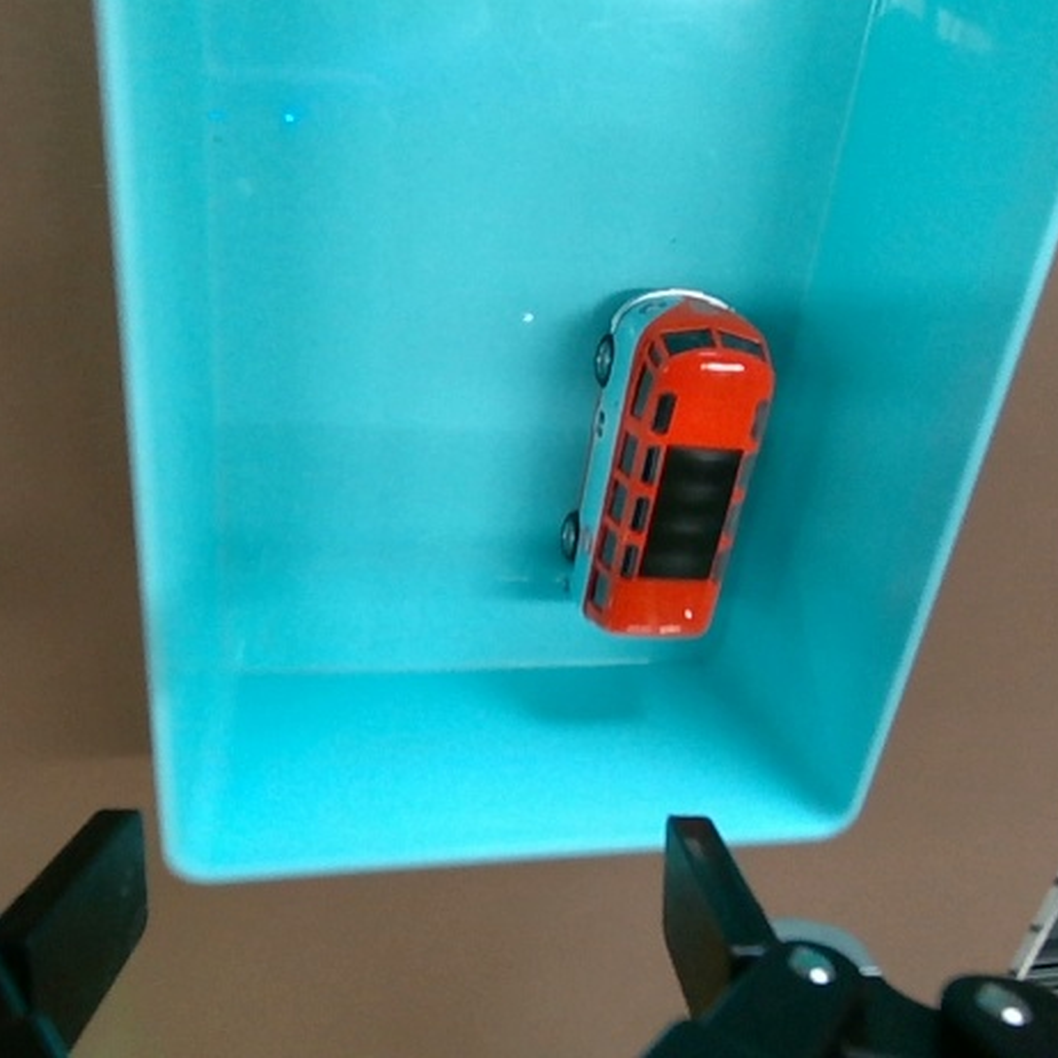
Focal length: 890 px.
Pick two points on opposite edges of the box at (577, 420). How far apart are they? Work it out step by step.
True span ≈ 24.0 cm
Edge pixels: (129, 420), (995, 420)
Apparent span = 995 - 129 = 866 px
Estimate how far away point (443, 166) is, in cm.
29.1
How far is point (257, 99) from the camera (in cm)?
27.3
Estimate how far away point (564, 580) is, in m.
0.368
